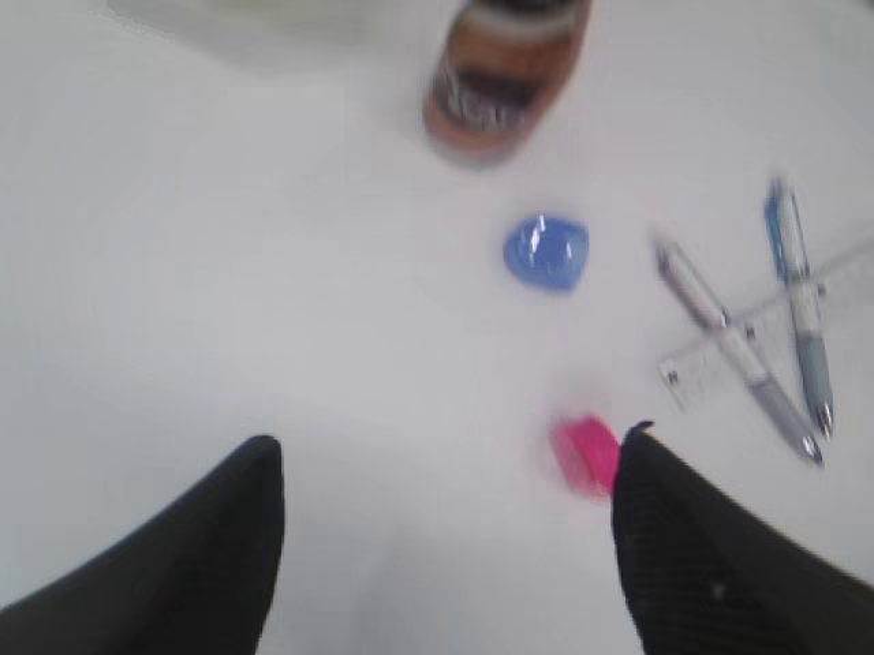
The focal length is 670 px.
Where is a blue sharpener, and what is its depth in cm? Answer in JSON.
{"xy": [546, 253], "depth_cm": 32.5}
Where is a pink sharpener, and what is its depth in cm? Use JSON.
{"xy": [583, 455], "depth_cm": 29.0}
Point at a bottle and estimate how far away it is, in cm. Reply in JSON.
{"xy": [500, 77], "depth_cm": 26.5}
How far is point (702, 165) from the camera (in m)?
0.370
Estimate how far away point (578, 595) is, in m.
0.312
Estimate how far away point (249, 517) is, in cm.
9.9
